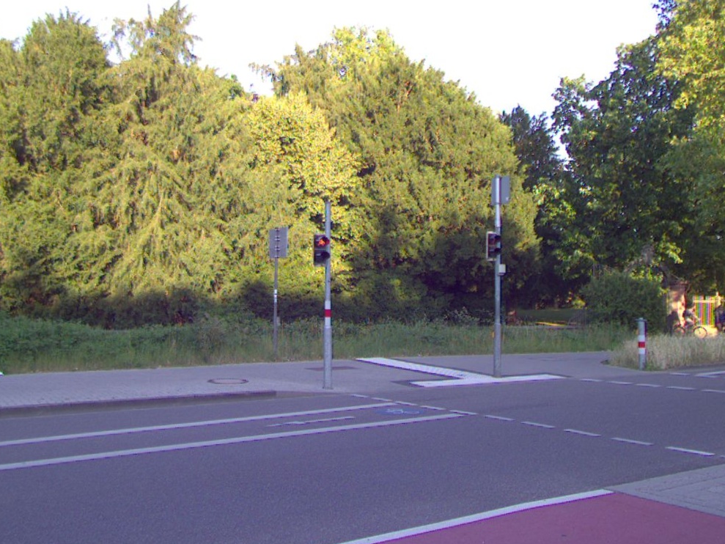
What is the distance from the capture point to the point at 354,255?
129 ft

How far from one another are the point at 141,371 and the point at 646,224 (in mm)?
40782

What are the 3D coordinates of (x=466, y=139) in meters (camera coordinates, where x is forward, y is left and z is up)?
(42.90, -5.99, 7.41)

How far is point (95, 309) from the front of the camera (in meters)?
35.1

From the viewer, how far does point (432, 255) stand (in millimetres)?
38170

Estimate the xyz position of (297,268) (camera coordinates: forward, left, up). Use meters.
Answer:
(34.50, 3.13, 0.14)

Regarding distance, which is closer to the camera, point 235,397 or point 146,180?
point 235,397

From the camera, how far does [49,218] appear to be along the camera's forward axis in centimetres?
3301

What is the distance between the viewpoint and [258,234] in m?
34.0

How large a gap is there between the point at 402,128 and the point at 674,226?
814 inches

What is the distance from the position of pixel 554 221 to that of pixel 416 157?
46.8 feet

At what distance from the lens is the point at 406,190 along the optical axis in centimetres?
3868

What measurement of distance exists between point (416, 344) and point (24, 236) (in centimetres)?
1815

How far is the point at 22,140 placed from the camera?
32.8m

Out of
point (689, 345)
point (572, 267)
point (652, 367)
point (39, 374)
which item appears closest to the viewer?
point (39, 374)

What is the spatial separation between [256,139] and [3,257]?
14.6 metres

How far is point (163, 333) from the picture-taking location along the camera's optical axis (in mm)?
18038

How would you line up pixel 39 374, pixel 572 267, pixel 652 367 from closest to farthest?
pixel 39 374, pixel 652 367, pixel 572 267

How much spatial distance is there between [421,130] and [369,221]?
6296mm

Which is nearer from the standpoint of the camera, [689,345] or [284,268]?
[689,345]

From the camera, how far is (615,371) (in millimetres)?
17009

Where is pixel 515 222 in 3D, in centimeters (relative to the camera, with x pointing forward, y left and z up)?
(3913, -804, 252)
